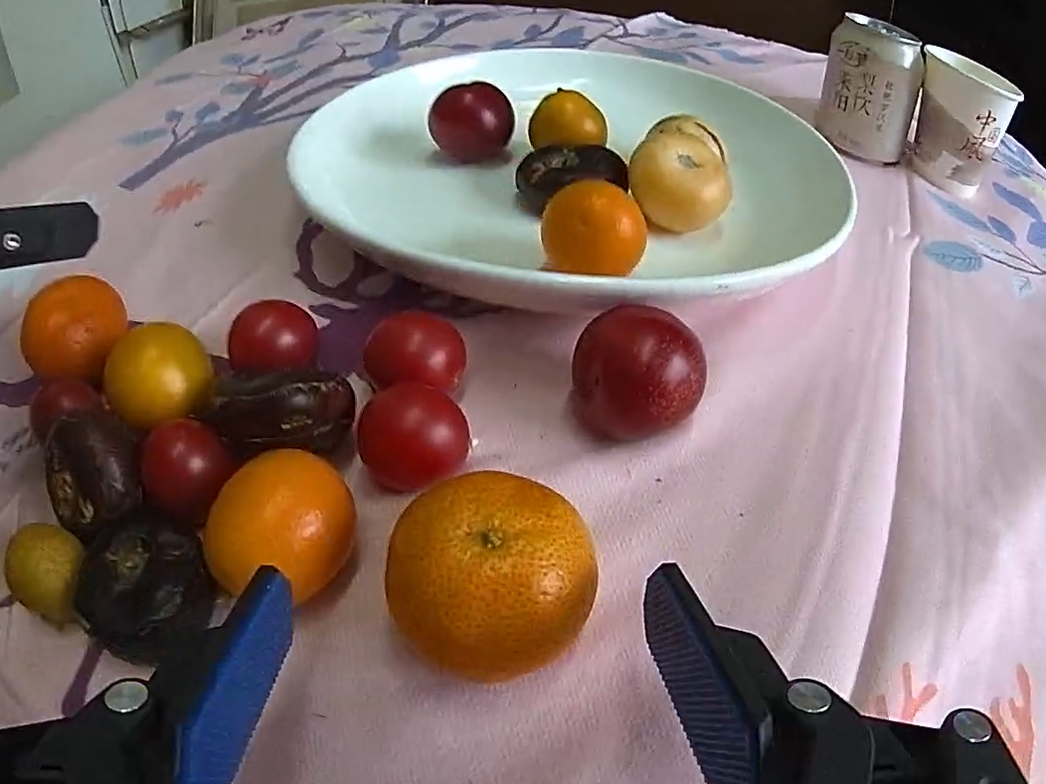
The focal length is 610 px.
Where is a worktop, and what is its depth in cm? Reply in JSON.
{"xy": [916, 455], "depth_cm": 16.2}
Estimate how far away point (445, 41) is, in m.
0.455
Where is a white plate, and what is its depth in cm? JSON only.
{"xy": [389, 176], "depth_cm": 27.7}
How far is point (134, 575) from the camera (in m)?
0.134
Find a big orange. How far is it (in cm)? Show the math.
Position in the image: (492, 573)
Opposite edges: (386, 566), (598, 587)
Span in the image = √((598 − 386)² + (587 − 566)²) = 213 px
Actual span ≈ 4.4 cm
Distance from the camera = focal length × actual span ÷ span in the image = 610 × 4.4 ÷ 213 = 12.6 cm
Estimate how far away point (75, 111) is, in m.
1.062
